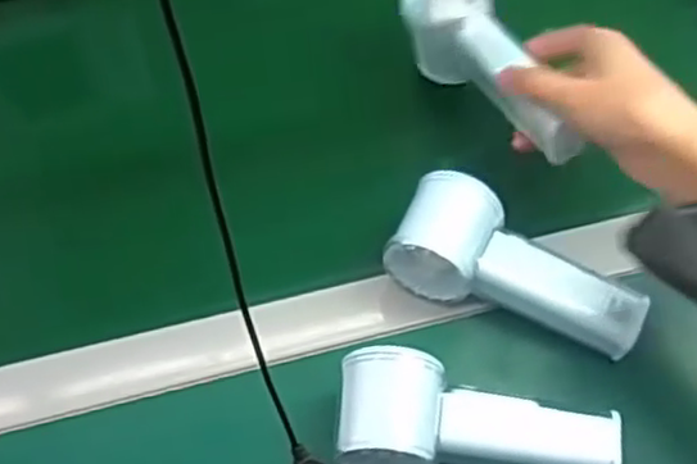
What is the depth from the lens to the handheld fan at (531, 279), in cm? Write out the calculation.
Edges: (404, 216), (639, 338)
Physical size across the view ≈ 15.4 cm
Size in pixels = √((639 − 404)² + (338 − 216)²) = 265 px
Focal length ≈ 870 px
Depth = focal length × physical size ÷ size in pixels = 870 × 15.4 ÷ 265 = 50.6 cm
